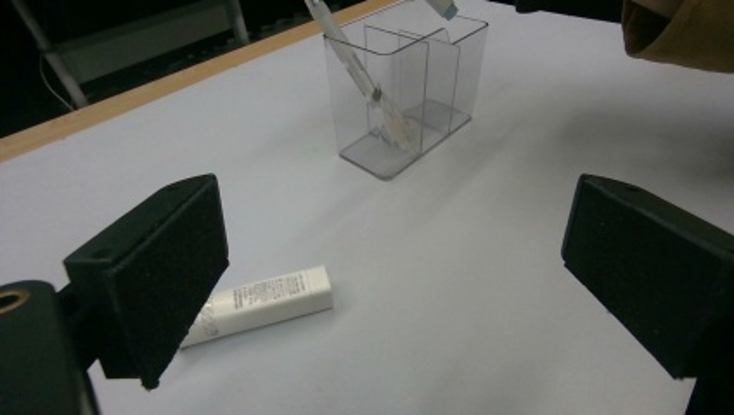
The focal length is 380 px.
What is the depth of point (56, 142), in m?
0.364
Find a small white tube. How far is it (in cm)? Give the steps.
Position in the image: (289, 296)
Endpoints: (247, 286), (258, 326)
Apparent span = sqrt((258 - 247)^2 + (326 - 286)^2) = 41 px
Actual span ≈ 2.3 cm
Distance = focal length * actual span / apparent span = 380 * 2.3 / 41 = 21.3 cm
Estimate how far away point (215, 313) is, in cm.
19.7
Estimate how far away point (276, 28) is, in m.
2.303
